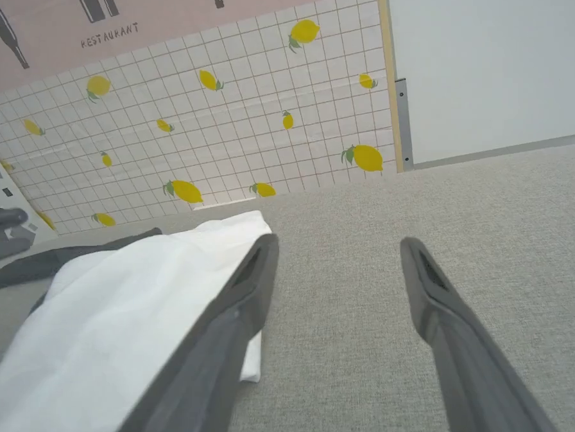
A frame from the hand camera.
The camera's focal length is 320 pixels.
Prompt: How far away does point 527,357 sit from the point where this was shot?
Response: Approximately 17 centimeters.

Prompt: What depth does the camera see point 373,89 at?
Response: Approximately 81 centimeters.

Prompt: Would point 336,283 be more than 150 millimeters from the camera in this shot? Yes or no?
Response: Yes.

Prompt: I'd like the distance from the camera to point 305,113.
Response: Approximately 88 centimeters.

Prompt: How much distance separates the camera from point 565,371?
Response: Approximately 15 centimeters.

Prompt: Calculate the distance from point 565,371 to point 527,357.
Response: Approximately 2 centimeters.

